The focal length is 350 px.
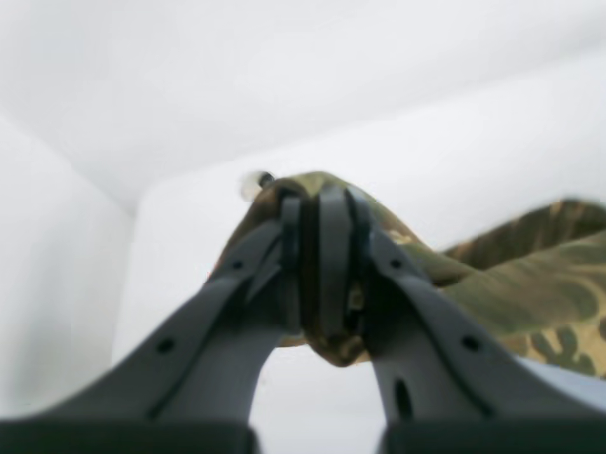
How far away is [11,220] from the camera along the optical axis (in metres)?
0.573

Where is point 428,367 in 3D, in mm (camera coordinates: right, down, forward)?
(24, 27, 64)

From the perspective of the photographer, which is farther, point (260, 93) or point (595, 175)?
point (260, 93)

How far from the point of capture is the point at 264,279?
0.283 ft

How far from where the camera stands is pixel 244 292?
8.0 centimetres

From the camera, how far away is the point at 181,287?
0.536m

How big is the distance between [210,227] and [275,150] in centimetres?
19.1

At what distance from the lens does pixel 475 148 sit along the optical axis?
51.0 centimetres

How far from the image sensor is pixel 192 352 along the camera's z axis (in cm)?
6.2

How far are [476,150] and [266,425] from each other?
47.0cm

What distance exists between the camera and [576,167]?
1.434 feet

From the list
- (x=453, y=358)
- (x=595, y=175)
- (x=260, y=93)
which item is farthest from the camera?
(x=260, y=93)

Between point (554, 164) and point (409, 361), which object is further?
point (554, 164)

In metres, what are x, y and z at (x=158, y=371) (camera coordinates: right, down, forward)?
(-0.024, 0.024, 0.059)

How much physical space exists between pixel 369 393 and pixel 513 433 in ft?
1.243

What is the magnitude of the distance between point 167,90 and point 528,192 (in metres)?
0.566

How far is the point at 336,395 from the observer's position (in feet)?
1.263

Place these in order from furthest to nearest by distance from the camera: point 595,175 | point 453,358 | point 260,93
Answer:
1. point 260,93
2. point 595,175
3. point 453,358

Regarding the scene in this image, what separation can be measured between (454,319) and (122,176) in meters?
0.759

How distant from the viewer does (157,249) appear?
0.604 m

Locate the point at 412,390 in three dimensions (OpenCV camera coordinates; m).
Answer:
(0.024, 0.035, 0.072)

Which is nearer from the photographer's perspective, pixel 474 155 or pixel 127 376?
pixel 127 376

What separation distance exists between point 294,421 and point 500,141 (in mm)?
477
